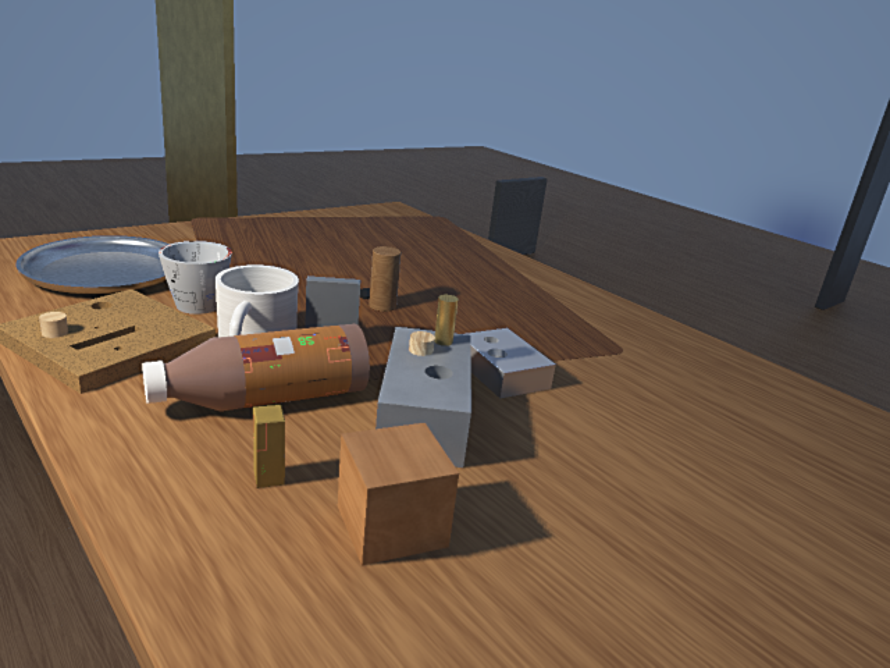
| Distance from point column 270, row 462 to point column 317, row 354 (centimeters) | 11.1cm |
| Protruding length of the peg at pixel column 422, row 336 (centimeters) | 1.2cm |
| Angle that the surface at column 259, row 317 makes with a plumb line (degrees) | 1° |
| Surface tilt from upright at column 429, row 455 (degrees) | 90° |
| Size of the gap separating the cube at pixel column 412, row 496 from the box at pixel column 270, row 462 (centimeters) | 4.1cm |
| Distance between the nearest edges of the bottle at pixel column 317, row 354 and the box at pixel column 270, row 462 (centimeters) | 6.2cm |
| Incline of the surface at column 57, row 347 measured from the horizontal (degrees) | 0° |
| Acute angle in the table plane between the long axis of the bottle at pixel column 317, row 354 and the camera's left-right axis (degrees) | 27° |
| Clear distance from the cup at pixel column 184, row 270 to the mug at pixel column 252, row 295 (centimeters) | 3.0cm |
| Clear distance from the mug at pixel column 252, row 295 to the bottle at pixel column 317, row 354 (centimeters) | 1.4cm |
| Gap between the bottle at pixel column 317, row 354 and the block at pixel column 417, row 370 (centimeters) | 1.5cm |
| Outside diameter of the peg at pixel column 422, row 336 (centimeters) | 2.0cm |
